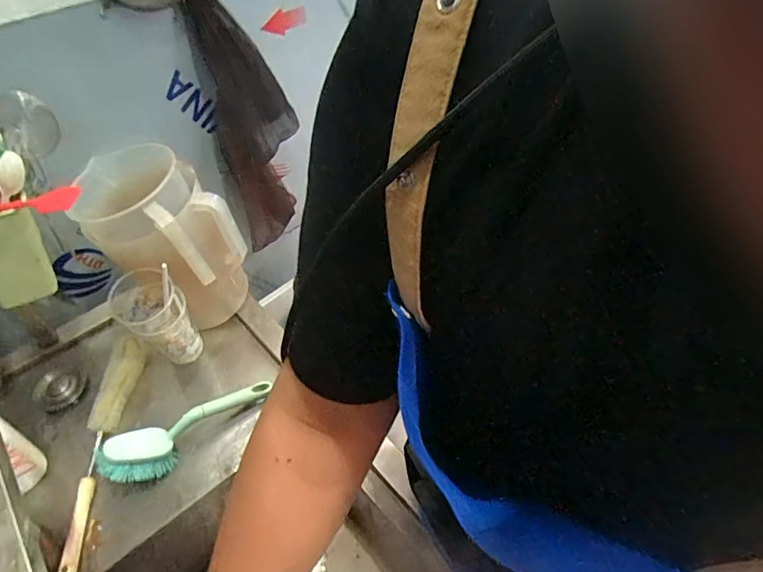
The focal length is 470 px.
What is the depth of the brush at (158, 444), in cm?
70.2
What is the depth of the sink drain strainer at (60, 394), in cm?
80.1
